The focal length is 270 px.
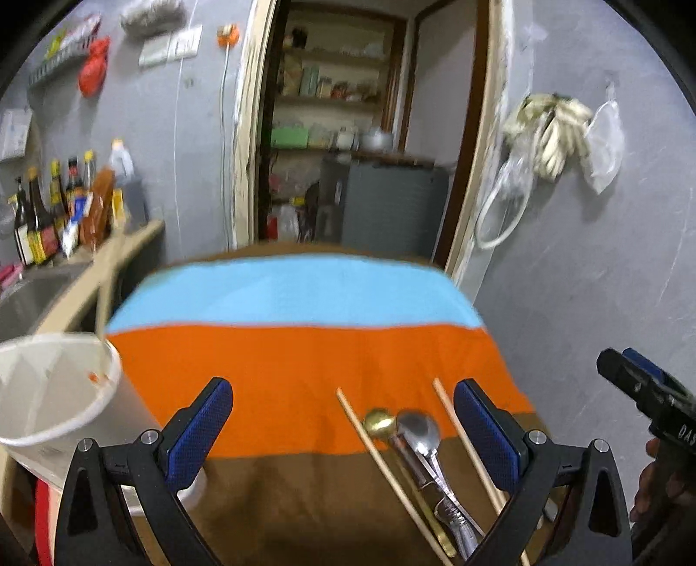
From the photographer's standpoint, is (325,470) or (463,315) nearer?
(325,470)

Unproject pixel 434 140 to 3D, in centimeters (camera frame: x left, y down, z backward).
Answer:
(-48.6, -87.8, -119.2)

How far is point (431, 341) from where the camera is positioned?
316 mm

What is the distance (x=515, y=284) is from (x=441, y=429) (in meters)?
0.733

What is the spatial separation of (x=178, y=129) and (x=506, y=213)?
0.999m

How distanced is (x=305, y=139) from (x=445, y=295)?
1581mm

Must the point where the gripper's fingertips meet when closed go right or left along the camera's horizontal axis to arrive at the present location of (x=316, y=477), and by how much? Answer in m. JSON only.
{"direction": "left", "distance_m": 0.020}

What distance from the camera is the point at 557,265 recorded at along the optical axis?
57.0 centimetres

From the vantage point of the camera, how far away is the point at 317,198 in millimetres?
1491

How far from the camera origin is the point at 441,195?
44.11 inches

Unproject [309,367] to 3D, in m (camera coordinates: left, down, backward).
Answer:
(0.034, 0.064, -0.259)

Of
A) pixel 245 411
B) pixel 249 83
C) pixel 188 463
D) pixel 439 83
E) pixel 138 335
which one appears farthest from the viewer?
pixel 439 83

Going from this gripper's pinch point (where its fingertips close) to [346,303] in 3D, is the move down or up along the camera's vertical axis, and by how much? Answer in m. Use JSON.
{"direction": "up", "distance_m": 0.035}

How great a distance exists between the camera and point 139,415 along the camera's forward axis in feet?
0.310

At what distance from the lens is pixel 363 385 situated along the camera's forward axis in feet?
0.825

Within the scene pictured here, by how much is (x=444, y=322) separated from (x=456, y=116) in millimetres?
1163

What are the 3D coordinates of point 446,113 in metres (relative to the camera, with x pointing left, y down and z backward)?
(-0.516, -0.959, -1.034)

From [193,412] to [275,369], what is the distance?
176 millimetres

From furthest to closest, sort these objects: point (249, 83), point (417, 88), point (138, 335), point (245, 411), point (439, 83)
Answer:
point (417, 88) → point (439, 83) → point (249, 83) → point (138, 335) → point (245, 411)

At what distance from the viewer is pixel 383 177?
100.3 cm

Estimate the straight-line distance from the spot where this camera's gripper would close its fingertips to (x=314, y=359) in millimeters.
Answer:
142

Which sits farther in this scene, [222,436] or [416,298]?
[416,298]

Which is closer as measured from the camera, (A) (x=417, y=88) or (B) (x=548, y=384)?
(B) (x=548, y=384)

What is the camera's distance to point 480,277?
0.903 m

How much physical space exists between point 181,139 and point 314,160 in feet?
4.650

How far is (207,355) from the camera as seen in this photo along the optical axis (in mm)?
246

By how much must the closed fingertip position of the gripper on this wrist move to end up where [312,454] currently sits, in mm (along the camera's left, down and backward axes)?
(24, 85, -56)
